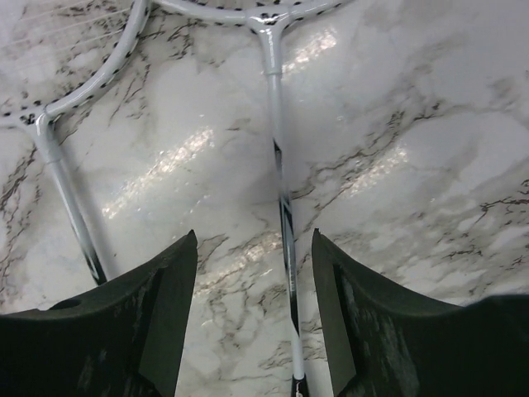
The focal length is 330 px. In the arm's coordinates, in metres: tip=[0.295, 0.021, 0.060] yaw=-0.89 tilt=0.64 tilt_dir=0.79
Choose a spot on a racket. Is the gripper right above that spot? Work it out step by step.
Racket: at (64, 49)
Spot straight below the gripper: (262, 214)
Offset right in the image ≈ -0.108 m
Offset up in the image ≈ 0.094 m
Image right, in the arm's axes = (cos(yaw), sin(yaw)) = (cos(-0.89), sin(-0.89)) = (0.629, -0.777)
Image up, in the arm's axes = (-sin(yaw), cos(yaw)) = (0.777, 0.629)
Move = offset right · image right + offset up · image up = -0.108 · (0.629, -0.777) + 0.094 · (0.777, 0.629) = (0.005, 0.143) m
Target = tip + move = (0.295, 0.021) + (0.005, 0.143) = (0.300, 0.164) m
Length of the move = √(0.005² + 0.143²) = 0.143 m
Lined up (within 0.02 m)? 0.143 ≥ 0.02, so no
